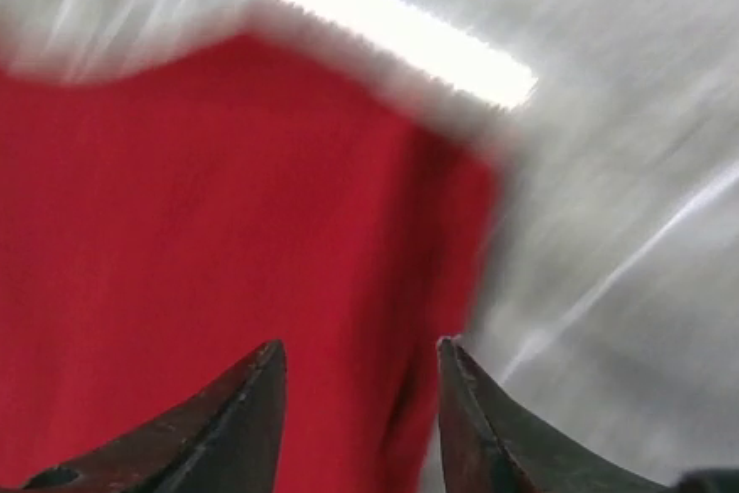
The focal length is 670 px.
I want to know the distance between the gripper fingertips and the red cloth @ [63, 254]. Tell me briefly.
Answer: Something like 13.9 centimetres.
